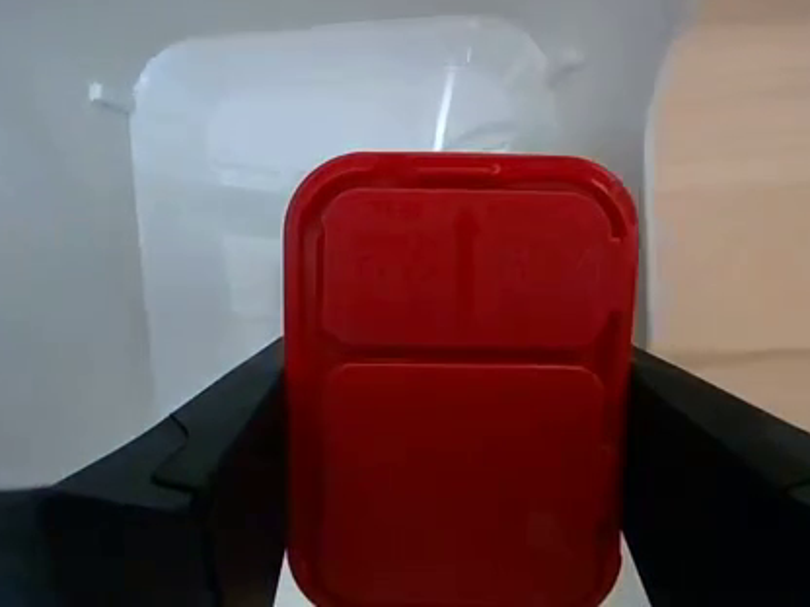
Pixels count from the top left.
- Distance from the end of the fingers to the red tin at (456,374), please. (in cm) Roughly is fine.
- My estimate: 3 cm.
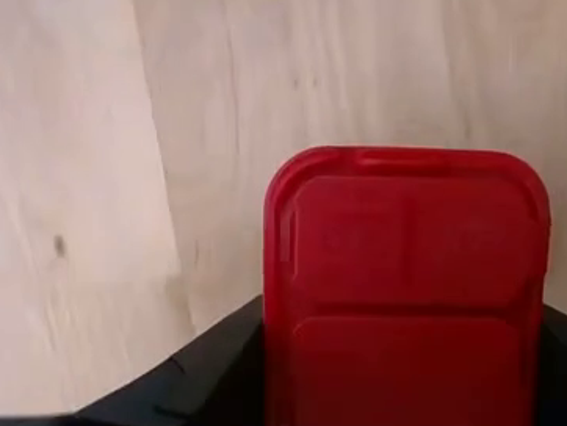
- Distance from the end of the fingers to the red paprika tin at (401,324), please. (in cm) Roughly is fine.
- My estimate: 3 cm.
